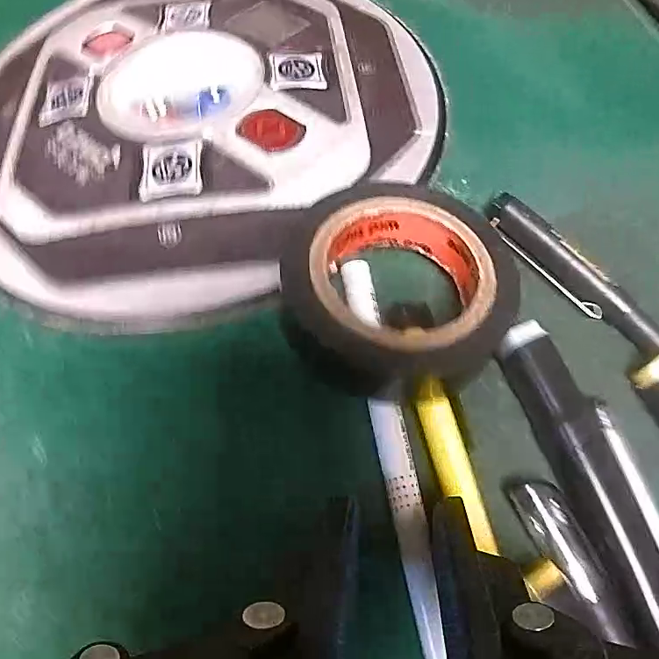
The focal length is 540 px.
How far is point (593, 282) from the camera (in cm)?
16.5
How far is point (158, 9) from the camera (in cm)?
18.0
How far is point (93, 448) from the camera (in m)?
0.12
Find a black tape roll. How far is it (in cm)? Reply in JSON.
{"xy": [357, 356], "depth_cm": 12.3}
